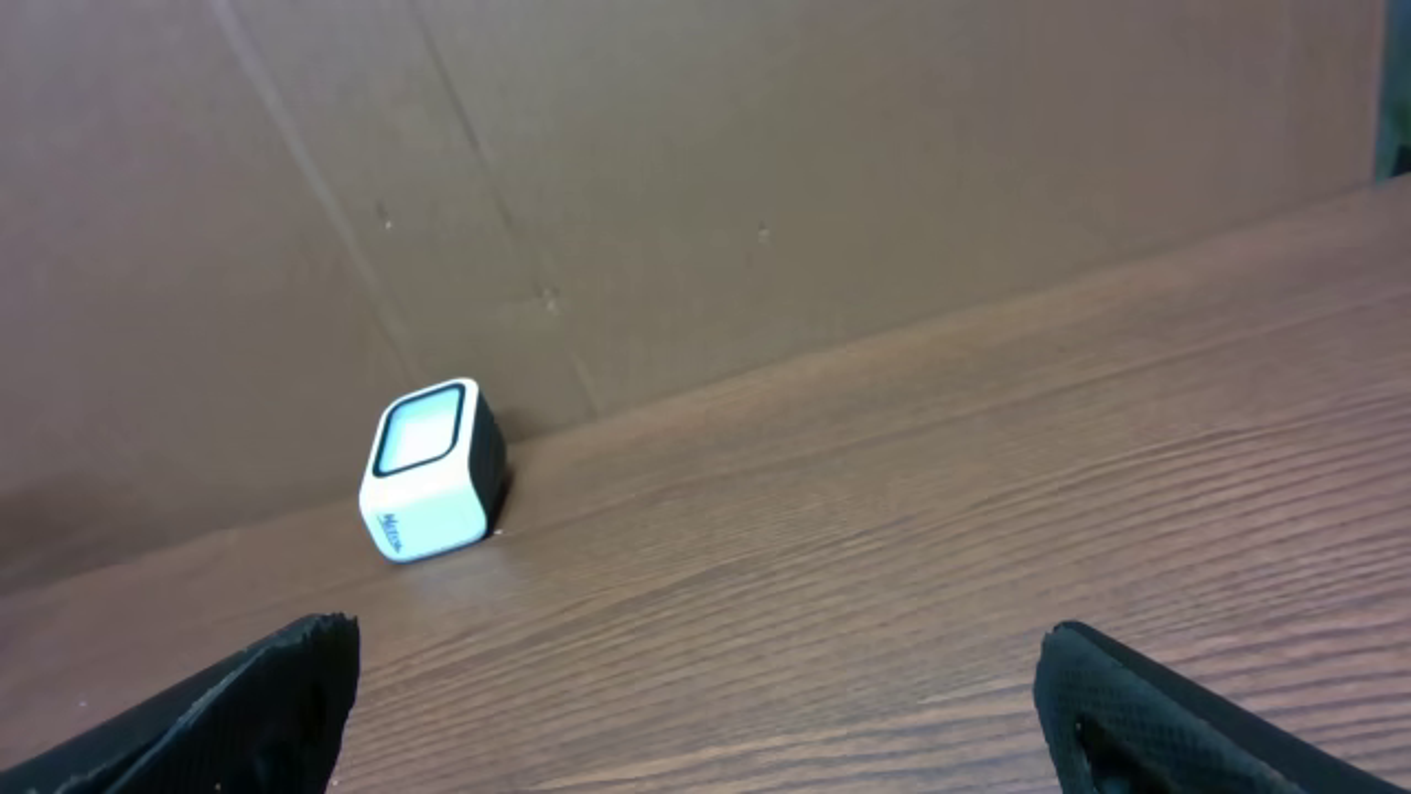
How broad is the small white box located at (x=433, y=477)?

Approx. 4.4 in

